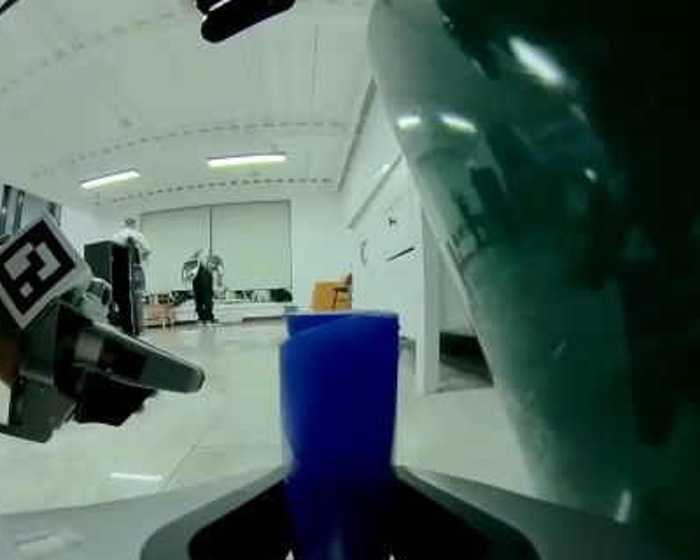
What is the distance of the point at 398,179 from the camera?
87.9 cm

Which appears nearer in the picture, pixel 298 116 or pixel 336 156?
pixel 298 116

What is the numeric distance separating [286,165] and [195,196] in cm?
197.0

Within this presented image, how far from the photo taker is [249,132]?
3530 mm

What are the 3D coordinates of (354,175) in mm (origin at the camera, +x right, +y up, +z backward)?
(64, 1540, -3929)

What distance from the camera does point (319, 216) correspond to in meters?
5.249

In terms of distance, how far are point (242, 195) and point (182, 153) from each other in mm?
1459

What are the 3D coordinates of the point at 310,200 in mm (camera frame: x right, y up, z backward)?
(-761, 1575, -5251)

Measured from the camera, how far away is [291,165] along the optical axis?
15.331 ft

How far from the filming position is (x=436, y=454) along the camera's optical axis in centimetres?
36.7

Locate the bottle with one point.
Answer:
[336, 459]

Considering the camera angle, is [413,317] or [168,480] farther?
[413,317]

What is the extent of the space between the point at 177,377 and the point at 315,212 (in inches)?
208.09

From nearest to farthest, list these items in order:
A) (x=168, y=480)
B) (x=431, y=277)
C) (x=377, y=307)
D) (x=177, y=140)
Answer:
(x=168, y=480) → (x=431, y=277) → (x=377, y=307) → (x=177, y=140)

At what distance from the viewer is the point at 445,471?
0.313 metres

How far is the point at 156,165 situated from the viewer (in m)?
3.915

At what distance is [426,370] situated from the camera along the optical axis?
2.286 ft

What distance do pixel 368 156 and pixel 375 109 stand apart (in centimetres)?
53.8
